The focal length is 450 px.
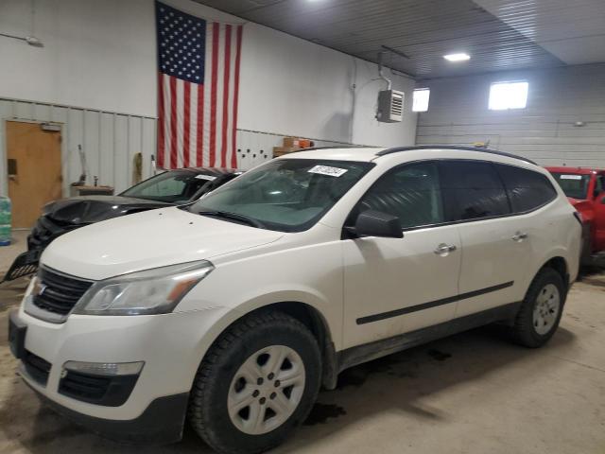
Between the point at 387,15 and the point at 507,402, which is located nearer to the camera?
the point at 507,402

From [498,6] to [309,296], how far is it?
8.90 m

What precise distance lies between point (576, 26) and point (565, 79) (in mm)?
3865

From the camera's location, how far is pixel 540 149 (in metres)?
13.6

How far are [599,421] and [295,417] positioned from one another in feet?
6.16

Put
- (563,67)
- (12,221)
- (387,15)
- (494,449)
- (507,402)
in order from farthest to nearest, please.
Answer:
(563,67) → (387,15) → (12,221) → (507,402) → (494,449)

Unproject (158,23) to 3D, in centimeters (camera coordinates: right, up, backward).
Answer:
(-289, 408, -902)

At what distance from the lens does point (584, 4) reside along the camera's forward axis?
848 cm

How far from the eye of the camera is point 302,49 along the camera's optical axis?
12.0 metres

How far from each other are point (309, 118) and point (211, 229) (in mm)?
10546

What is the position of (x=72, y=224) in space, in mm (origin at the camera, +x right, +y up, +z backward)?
(-2364, 24, -4621)

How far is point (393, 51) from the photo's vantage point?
12.8 metres

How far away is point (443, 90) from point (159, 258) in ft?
50.9

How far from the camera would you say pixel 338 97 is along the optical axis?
1320cm

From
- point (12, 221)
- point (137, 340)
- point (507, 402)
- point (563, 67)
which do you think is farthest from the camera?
point (563, 67)

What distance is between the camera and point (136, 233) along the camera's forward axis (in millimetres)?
2383

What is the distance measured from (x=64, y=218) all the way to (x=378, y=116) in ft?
33.8

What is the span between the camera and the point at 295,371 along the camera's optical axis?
2221mm

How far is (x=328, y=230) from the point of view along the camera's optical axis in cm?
237

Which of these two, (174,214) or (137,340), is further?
(174,214)

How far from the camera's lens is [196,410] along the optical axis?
6.41 feet

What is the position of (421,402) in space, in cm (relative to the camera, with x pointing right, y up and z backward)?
(74, -109, -280)

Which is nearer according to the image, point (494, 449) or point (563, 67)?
point (494, 449)
